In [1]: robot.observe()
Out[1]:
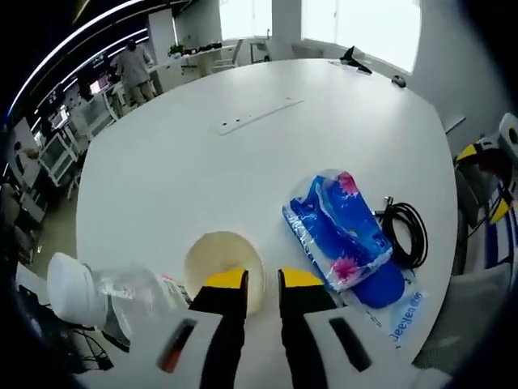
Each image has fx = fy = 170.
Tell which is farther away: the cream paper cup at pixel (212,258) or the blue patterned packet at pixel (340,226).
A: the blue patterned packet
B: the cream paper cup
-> A
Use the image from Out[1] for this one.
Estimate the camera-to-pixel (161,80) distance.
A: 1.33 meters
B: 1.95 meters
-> B
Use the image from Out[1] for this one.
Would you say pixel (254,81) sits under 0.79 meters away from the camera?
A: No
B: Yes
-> B
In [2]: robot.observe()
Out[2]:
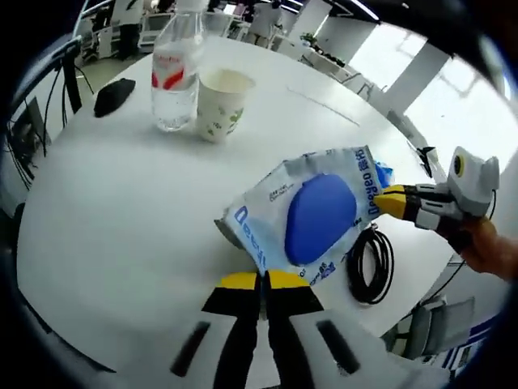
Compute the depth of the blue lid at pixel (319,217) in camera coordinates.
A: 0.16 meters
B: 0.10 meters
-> A
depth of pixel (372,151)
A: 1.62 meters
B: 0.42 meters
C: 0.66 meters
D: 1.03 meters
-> B
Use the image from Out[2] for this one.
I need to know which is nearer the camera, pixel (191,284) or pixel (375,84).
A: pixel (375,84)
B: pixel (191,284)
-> B
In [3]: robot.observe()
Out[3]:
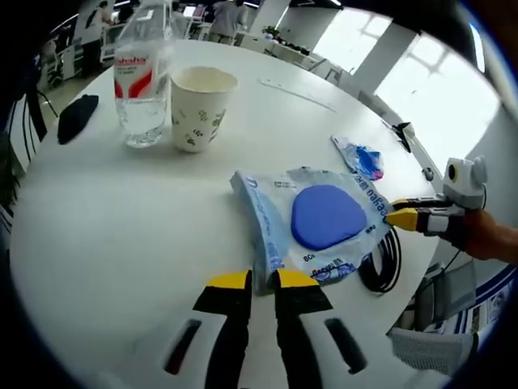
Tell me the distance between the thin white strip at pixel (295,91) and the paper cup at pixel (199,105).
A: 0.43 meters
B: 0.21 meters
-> A
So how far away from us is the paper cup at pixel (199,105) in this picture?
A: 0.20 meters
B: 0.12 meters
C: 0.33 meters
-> B
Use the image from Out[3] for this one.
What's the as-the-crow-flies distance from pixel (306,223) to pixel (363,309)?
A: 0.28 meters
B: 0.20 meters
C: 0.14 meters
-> C
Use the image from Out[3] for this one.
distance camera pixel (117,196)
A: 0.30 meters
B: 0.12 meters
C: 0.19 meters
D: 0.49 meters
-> B
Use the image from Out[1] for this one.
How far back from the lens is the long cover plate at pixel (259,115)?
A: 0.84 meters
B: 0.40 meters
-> B
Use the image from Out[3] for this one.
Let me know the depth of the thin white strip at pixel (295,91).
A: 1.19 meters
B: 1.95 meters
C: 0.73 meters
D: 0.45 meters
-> D
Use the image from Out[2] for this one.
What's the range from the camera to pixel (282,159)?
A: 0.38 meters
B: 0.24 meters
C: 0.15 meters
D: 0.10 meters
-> B
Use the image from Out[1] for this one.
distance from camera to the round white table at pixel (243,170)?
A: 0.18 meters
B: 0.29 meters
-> B
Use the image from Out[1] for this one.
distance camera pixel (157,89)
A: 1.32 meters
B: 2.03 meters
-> B
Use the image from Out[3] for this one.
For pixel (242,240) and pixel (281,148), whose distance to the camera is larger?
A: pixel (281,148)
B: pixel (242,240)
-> A
